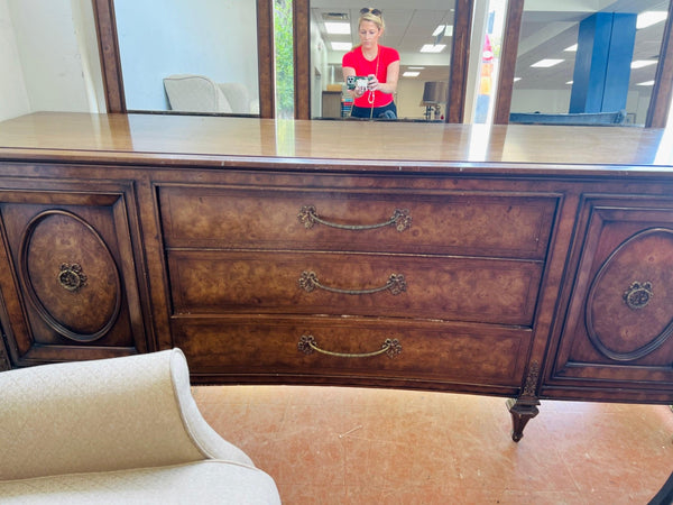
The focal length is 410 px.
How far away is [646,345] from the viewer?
1.01 m

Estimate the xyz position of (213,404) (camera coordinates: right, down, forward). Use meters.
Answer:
(-0.42, 0.51, 1.40)

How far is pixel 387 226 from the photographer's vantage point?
92cm

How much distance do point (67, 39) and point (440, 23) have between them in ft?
4.00

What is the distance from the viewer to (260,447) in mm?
1233

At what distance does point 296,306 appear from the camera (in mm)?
1007

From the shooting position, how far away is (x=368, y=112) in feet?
4.95

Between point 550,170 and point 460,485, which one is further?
point 460,485

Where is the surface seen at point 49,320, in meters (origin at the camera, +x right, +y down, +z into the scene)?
(-0.71, 0.17, 1.02)

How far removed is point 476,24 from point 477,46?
71 mm

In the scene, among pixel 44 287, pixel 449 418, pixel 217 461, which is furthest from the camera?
pixel 449 418

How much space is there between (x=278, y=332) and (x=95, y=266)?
0.46 m

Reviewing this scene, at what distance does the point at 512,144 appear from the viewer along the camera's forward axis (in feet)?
3.61

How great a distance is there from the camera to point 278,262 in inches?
37.8

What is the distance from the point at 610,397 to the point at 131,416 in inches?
44.2

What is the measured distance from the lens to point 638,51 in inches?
55.1

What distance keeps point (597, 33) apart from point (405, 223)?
39.3 inches

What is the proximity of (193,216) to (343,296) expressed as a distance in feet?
1.29

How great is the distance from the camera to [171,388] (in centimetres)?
59

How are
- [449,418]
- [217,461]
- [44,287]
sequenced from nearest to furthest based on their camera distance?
[217,461] → [44,287] → [449,418]

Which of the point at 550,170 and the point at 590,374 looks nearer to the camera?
the point at 550,170

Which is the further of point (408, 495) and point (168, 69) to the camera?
point (168, 69)

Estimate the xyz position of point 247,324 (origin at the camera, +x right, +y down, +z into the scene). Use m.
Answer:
(-0.22, 0.18, 1.02)
